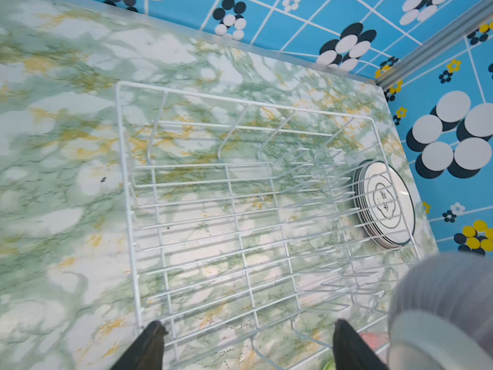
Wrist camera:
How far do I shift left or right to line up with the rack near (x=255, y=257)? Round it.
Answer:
My estimate is 2 cm right.
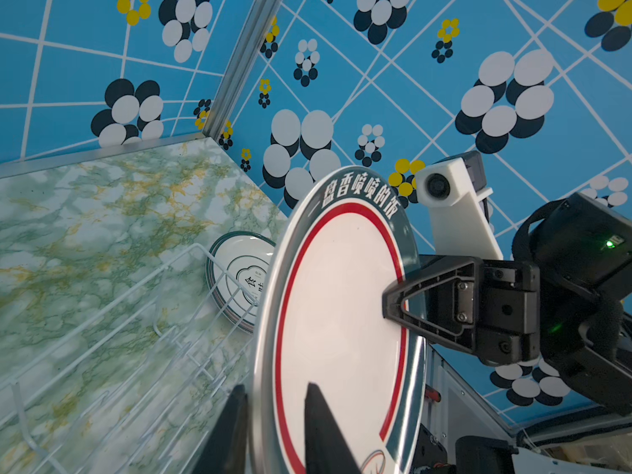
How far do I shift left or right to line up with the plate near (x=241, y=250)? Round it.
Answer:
My estimate is 5 cm left.
